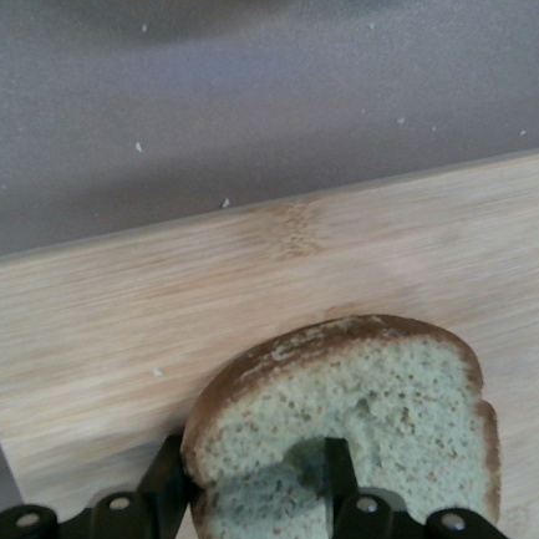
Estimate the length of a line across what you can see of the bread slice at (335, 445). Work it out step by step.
Actual size ≈ 9.4 cm
Edges: (203, 490), (482, 397)
Apparent size = √((482 - 203)² + (490 - 397)²) = 294 px
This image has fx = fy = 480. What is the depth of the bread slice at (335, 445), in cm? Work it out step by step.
Distance from the camera = focal length · actual size / apparent size = 480 · 9.4 / 294 = 15.3 cm
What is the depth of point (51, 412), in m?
0.142
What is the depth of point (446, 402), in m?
0.156
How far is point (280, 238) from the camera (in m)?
0.149
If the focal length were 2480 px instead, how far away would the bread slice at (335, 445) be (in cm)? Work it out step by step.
Distance from the camera = focal length · actual size / apparent size = 2480 · 9.4 / 294 = 79.3 cm
